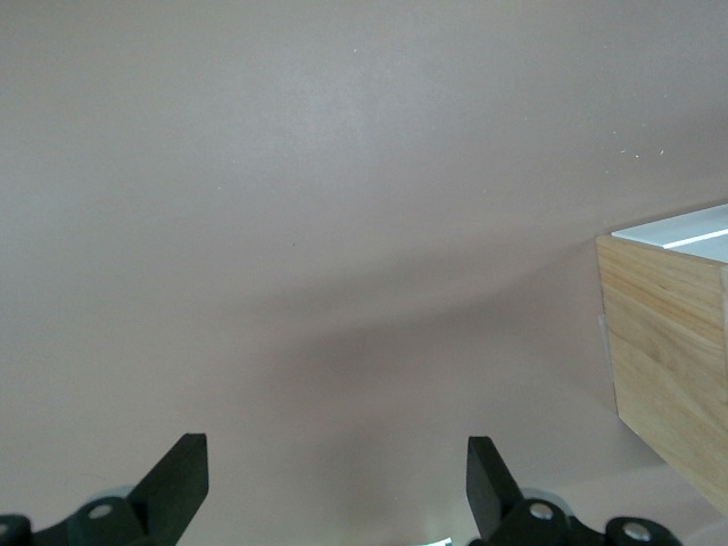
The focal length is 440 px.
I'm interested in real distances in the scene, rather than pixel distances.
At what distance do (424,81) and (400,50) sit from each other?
42 millimetres

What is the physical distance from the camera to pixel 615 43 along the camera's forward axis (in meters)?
0.49

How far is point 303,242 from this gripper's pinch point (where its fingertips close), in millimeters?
398

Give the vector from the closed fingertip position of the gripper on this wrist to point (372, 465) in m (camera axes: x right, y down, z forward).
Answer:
(0.017, 0.201, 0.451)

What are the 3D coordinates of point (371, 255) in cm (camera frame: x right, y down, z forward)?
(0.5, -2.8, 54.6)

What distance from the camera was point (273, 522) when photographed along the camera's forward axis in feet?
2.07

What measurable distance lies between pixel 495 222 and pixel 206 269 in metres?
0.36

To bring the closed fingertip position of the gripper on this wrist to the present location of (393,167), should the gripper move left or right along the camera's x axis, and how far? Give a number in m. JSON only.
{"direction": "right", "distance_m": 0.040}

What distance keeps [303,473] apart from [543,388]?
0.35 meters

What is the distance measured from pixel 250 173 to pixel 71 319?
0.30 m

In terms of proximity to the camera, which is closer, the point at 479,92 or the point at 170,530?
the point at 170,530

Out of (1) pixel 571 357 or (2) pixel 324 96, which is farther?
(1) pixel 571 357

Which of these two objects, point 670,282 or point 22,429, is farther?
point 22,429

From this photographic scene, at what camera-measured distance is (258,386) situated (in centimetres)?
58.5

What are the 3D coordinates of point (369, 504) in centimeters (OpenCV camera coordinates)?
(0.2, 32.5, 62.9)

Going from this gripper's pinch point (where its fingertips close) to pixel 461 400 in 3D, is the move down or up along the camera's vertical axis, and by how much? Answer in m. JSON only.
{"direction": "down", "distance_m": 0.104}

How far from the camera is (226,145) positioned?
1.684ft

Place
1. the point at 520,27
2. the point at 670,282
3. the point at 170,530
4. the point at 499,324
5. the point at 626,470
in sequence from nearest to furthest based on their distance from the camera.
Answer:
the point at 170,530 < the point at 670,282 < the point at 520,27 < the point at 499,324 < the point at 626,470

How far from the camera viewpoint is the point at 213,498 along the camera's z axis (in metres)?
0.62

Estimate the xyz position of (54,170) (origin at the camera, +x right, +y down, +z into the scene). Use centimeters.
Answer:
(-37.1, -12.8, 51.7)

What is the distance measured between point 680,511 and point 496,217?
0.52 meters

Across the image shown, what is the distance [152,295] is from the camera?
1.819 ft

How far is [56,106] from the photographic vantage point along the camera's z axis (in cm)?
50.1

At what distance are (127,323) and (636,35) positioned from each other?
697mm

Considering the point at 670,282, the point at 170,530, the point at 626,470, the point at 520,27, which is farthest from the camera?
the point at 626,470

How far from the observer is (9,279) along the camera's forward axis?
547mm

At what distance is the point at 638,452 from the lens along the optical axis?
0.61 metres
